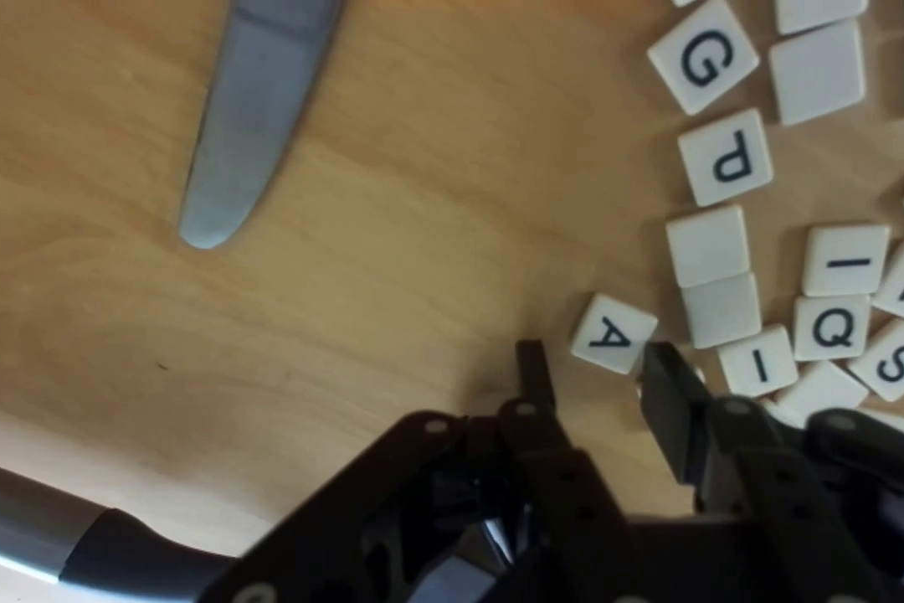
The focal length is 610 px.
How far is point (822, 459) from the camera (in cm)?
11.7
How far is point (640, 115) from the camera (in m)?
0.15
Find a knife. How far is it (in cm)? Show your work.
Pixel: (276, 36)
Edge pixels: (205, 106), (293, 130)
Span in the image = sqrt((293 - 205)**2 + (130 - 106)**2) = 91 px
Real span ~ 2.1 cm
Distance from the camera = focal length * real span / span in the image = 610 * 2.1 / 91 = 14.1 cm
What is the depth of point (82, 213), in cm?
16.3
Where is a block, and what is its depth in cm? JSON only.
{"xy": [704, 57], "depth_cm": 13.8}
